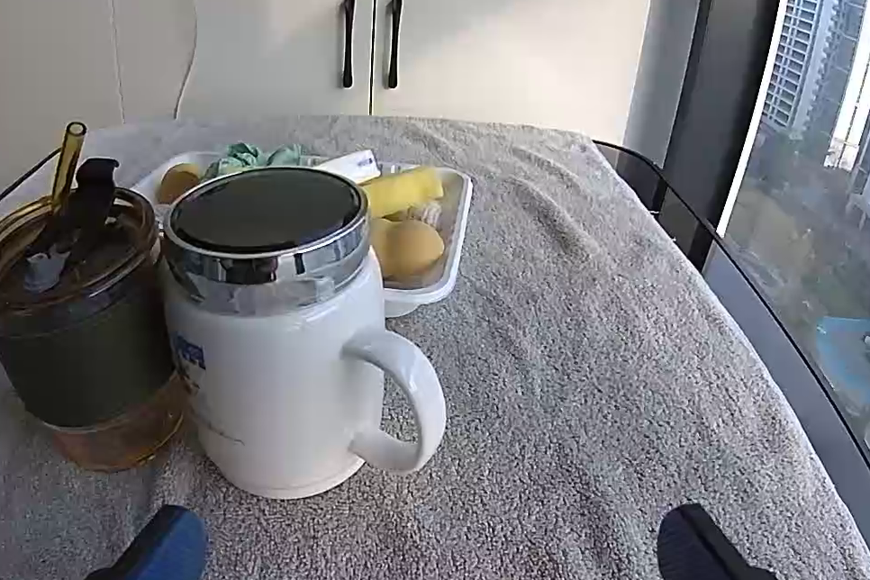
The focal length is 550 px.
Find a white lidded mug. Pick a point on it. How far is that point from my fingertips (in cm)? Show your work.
Where the fingertips would meet: at (433, 503), depth ≈ 12.9 cm
White lidded mug: at (283, 348), depth ≈ 17.9 cm
Ahead = object depth − fingertip depth = 17.9 − 12.9 = 5.0 cm
Right of the fingertips ≈ -5.0 cm
Down from the fingertips ≈ -3.7 cm
Straight-line distance = √(ahead² + right² + down²) = √(5.0² + (-5.0)² + (-3.7)²) = 8.0 cm
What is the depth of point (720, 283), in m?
0.42
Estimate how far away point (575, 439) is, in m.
0.27
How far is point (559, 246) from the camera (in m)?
0.42
